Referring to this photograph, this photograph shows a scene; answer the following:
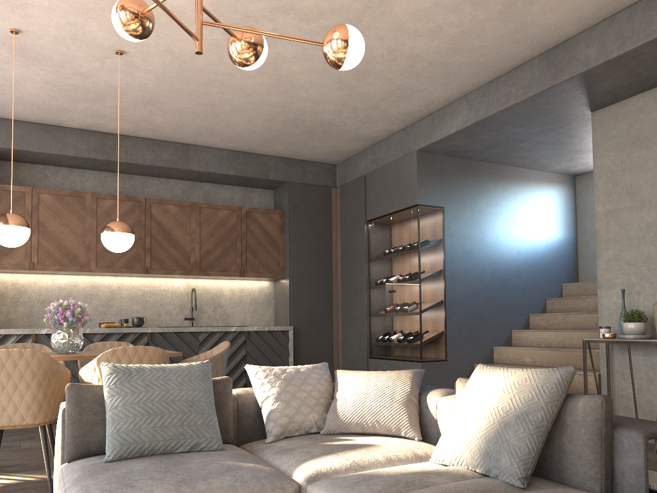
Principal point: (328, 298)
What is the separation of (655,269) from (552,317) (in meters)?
1.90

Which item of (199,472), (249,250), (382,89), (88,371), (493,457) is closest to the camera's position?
(493,457)

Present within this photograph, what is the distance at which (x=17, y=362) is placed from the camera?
3168 mm

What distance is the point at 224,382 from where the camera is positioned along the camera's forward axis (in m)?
2.90

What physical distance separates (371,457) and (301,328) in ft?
15.0

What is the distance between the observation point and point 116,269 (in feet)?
20.4

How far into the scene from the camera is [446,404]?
2.80m

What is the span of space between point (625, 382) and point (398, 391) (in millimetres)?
2592

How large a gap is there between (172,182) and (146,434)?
4977 millimetres

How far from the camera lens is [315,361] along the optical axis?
7.10 meters

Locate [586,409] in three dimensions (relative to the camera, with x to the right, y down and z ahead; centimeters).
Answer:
(91, 39, 201)

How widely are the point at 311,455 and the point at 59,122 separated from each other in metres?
4.92

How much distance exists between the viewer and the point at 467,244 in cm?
612

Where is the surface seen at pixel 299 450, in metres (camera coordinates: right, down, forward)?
(-0.13, 0.70, 2.61)

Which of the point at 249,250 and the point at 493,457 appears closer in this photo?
the point at 493,457

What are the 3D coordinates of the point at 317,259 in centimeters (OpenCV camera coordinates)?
(-14, -50, 718)

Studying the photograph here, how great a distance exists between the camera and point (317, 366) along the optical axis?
324 cm

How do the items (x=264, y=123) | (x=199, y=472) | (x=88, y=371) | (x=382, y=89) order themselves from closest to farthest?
1. (x=199, y=472)
2. (x=88, y=371)
3. (x=382, y=89)
4. (x=264, y=123)

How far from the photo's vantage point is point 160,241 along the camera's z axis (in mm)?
6446

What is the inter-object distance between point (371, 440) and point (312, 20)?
2875 mm

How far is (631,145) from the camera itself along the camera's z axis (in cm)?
455

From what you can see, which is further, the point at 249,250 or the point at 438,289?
the point at 249,250

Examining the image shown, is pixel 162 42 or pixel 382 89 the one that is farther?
pixel 382 89
